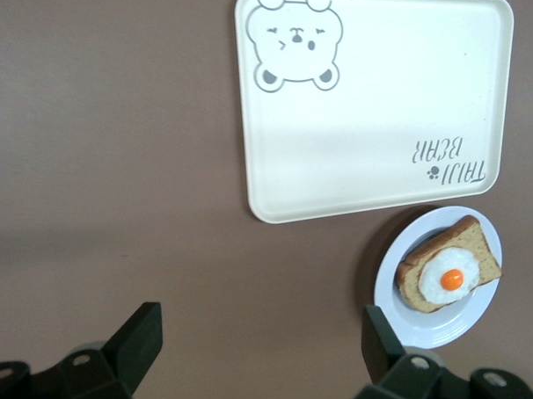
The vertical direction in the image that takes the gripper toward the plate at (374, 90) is up.
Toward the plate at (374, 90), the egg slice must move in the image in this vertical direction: up.
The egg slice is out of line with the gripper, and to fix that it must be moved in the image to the left.
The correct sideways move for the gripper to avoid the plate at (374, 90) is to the left.
